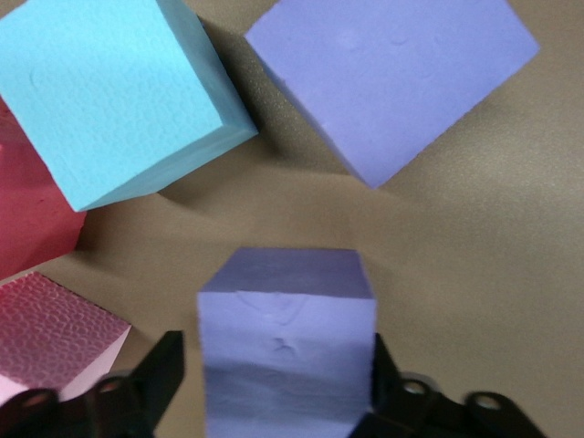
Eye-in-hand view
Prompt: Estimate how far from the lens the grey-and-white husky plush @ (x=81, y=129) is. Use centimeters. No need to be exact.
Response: Not visible.

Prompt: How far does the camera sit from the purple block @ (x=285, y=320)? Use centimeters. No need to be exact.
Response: About 12 centimeters.

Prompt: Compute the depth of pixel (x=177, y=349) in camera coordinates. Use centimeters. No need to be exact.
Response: About 15 centimeters.

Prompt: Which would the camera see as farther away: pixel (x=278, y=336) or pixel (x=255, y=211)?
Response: Pixel (x=255, y=211).

